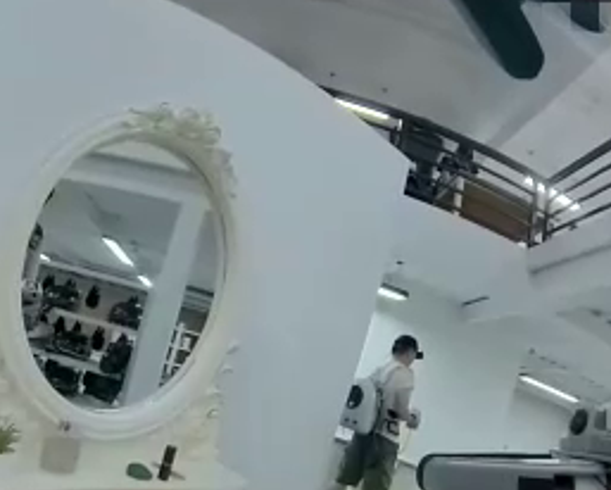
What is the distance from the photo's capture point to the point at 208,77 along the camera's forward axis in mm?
1399

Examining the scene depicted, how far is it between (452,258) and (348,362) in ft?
8.789

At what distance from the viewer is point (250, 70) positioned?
1451 mm

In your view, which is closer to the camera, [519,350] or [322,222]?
[322,222]

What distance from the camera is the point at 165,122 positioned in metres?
0.705

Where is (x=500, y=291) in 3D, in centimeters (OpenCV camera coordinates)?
(200.5, 36.1, 367.6)

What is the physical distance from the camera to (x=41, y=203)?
518 millimetres

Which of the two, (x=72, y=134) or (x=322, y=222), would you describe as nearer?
(x=72, y=134)

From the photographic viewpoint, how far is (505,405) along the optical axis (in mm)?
4059

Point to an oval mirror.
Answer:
[129, 293]

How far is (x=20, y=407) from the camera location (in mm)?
429

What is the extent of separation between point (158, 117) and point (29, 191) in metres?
0.285

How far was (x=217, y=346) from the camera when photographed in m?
0.807

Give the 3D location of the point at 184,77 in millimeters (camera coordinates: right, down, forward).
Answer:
(-426, -665, 1380)

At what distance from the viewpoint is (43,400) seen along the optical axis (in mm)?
459

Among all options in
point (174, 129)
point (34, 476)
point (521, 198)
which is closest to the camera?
point (34, 476)

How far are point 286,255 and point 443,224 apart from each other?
2.625 metres

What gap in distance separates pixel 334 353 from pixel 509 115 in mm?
4814
